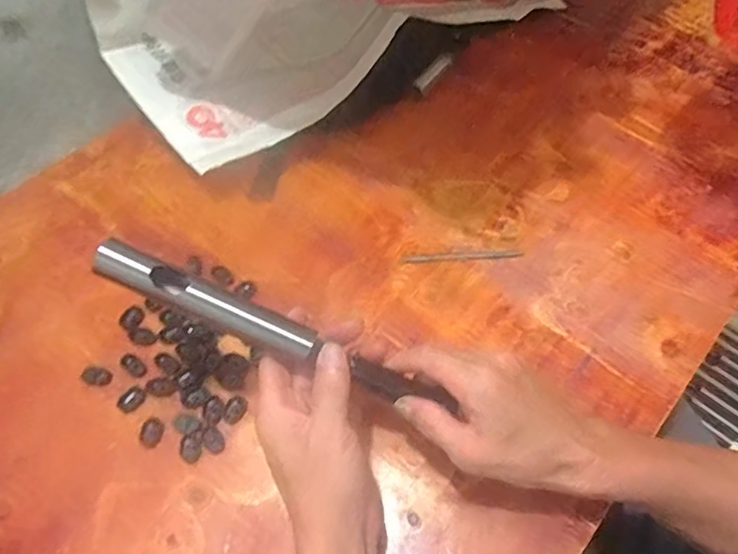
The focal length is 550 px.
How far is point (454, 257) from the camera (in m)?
0.517
